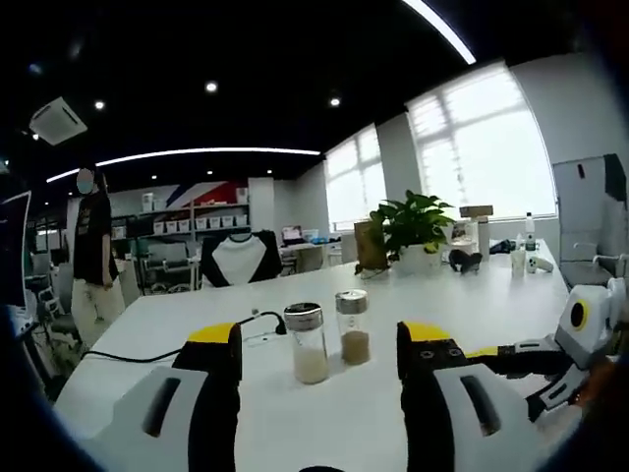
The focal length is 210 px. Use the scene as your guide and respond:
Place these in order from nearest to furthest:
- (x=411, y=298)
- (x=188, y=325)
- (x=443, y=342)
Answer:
1. (x=443, y=342)
2. (x=188, y=325)
3. (x=411, y=298)

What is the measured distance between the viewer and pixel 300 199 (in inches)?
214.42

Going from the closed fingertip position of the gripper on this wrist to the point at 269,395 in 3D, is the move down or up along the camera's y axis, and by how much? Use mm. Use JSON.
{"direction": "down", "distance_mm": 184}

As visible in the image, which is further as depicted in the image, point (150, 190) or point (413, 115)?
point (150, 190)

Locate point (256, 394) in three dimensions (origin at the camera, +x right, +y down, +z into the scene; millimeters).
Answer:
(-95, 236, 224)

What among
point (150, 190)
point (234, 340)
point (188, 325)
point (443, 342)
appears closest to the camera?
point (443, 342)

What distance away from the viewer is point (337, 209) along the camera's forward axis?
4.16m

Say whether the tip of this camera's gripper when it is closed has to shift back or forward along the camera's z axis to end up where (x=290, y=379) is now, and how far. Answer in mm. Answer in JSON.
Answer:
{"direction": "forward", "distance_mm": 143}

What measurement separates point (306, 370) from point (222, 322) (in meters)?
0.35

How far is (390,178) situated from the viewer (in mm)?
2826

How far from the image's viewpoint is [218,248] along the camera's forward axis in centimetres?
107.8

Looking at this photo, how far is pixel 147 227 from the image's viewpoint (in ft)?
8.71

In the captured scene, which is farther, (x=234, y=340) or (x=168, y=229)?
(x=168, y=229)

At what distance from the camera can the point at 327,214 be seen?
4.45 meters

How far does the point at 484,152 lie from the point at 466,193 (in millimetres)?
527

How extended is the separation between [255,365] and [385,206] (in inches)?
31.41

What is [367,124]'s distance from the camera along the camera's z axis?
3065mm

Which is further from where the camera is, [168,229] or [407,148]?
[168,229]

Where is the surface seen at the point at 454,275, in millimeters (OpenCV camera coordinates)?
(524, 165, 680)

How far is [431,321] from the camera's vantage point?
0.39 metres

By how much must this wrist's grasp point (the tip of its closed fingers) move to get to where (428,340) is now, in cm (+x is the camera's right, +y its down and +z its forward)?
(4.8, -0.6, -5.5)

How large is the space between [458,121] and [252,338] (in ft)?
8.95

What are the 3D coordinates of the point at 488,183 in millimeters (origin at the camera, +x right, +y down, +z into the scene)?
(1794, -537, 1623)

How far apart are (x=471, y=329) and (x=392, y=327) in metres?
0.18

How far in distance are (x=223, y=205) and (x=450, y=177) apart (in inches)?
182.56

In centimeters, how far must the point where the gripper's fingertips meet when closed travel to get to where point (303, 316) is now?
14.1

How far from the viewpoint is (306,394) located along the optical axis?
22.8cm
